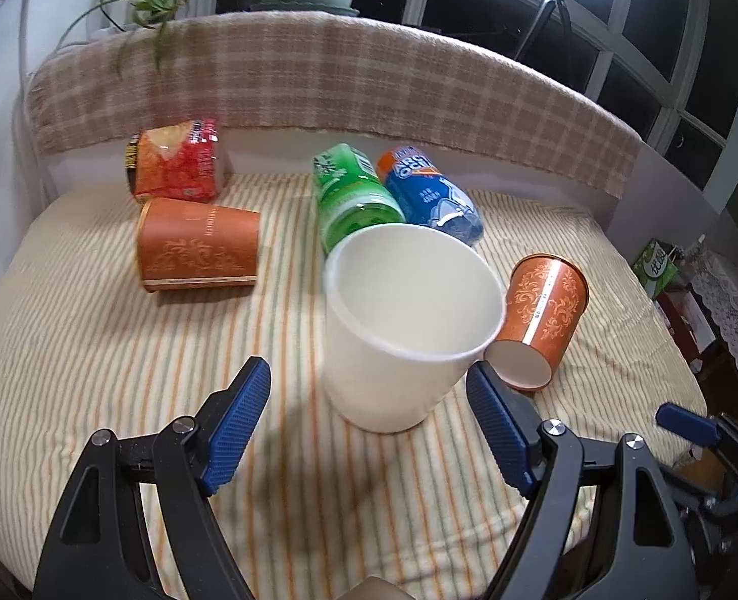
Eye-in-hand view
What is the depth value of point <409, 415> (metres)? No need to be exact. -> 0.15
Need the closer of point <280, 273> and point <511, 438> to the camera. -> point <511, 438>
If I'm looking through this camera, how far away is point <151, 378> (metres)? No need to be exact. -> 0.16
